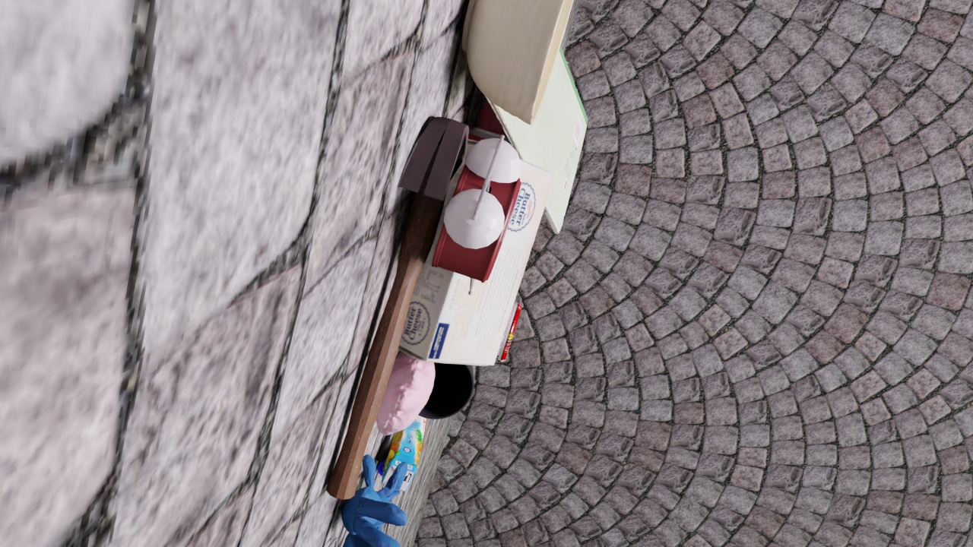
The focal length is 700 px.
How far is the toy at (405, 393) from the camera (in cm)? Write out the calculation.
Edge pixels: (412, 356), (387, 435)
Real size parallel to the image plane ≈ 8.1 cm
Size in pixels = √((412 − 387)² + (435 − 356)²) = 83 px
Distance from the camera = focal length × real size ÷ size in pixels = 700 × 8.1 ÷ 83 = 68.3 cm
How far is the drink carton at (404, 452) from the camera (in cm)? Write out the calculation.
Edge pixels: (423, 417), (400, 493)
Real size parallel to the image plane ≈ 10.2 cm
Size in pixels = √((423 − 400)² + (493 − 417)²) = 79 px
Distance from the camera = focal length × real size ÷ size in pixels = 700 × 10.2 ÷ 79 = 90.4 cm
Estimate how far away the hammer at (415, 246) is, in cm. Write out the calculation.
Edge pixels: (446, 118), (328, 491)
Real size parallel to the image plane ≈ 32.0 cm
Size in pixels = √((446 − 328)² + (491 − 118)²) = 391 px
Distance from the camera = focal length × real size ÷ size in pixels = 700 × 32.0 ÷ 391 = 57.3 cm
